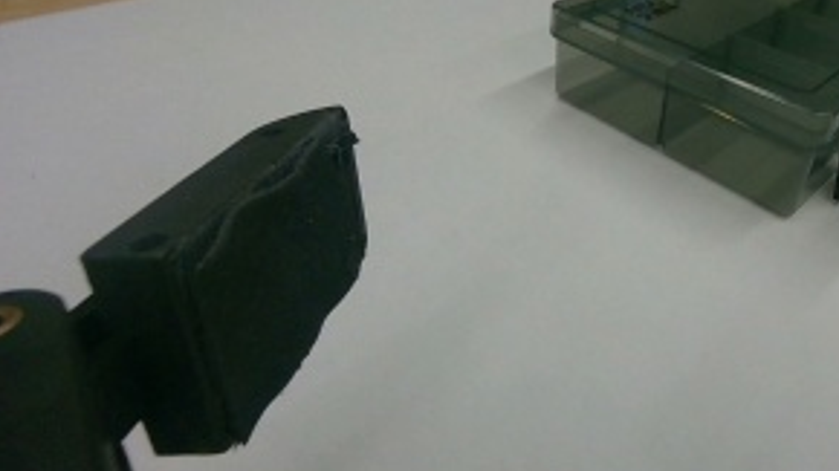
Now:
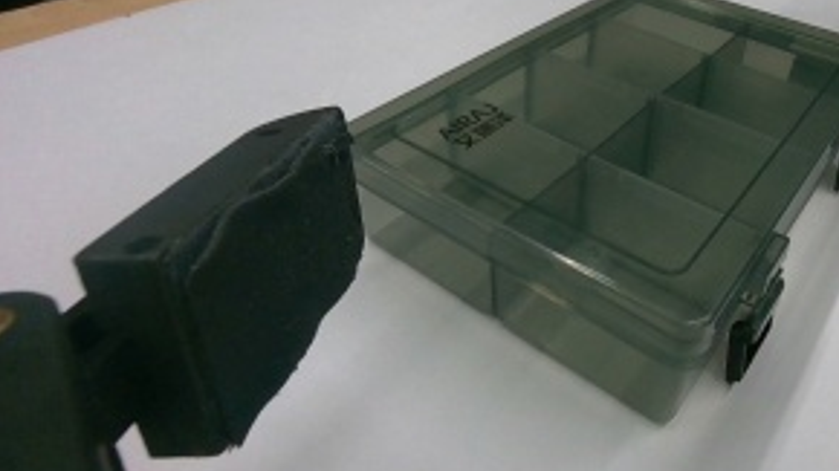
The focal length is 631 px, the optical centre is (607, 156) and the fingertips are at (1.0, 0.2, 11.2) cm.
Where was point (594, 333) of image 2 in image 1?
[741, 145]
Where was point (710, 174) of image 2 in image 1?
[825, 52]
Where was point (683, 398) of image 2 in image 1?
[802, 202]
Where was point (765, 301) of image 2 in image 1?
out of view
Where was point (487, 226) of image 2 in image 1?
[671, 63]
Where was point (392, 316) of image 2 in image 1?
[572, 147]
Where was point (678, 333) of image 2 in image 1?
[810, 126]
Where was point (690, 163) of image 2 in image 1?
[808, 46]
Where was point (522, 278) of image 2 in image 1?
[693, 99]
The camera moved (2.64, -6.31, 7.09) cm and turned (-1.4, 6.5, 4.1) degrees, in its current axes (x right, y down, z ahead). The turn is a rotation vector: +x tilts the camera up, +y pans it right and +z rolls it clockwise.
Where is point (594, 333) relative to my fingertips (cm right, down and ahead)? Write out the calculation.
Match in image 1: (741, 145)
Lens distortion: small
With the camera's turn undone = (741, 145) rotated by (1.4, -6.5, -4.1) degrees = (666, 123)
Shift in y = 123 - 333 = -210 px
Pixels from centre = 123 - 156 = -33 px
Depth = (focal length · move down - pixels from centre · move ahead) / shift = (631 · (-6.31) - (-33) · 7.09) / (-210) = (-3981.61 - (-233.97)) / (-210) = -3747.64 / (-210) = 17.8 cm
Right of the camera = (x - centre x) · depth / focal length = (594 - 607) · 17.8 / 631 = -0.4 cm
Down from the camera = (y - centre y) · depth / focal length = (333 - 156) · 17.8 / 631 = 5.0 cm
Offset = (right, down, depth) - fingertips = (-0.4, 5.0, 17.8) - (1.0, 0.2, 11.2) = (-1.4, 4.8, 6.6) cm
Between the fingers? no
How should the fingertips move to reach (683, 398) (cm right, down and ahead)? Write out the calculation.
Match in image 1: (802, 202)
Lens distortion: small
With the camera's turn undone = (802, 202) rotated by (1.4, -6.5, -4.1) degrees = (728, 174)
Shift in y = 174 - 398 = -224 px
Pixels from centre = 174 - 156 = 18 px
Depth = (focal length · move down - pixels from centre · move ahead) / shift = (631 · (-6.31) - 18 · 7.09) / (-224) = (-3981.61 - 127.62) / (-224) = -4109.23 / (-224) = 18.3 cm
Right of the camera = (x - centre x) · depth / focal length = (683 - 607) · 18.3 / 631 = 2.2 cm
Down from the camera = (y - centre y) · depth / focal length = (398 - 156) · 18.3 / 631 = 7.0 cm
Offset = (right, down, depth) - fingertips = (2.2, 7.0, 18.3) - (1.0, 0.2, 11.2) = (1.2, 6.8, 7.1) cm
Between the fingers? no
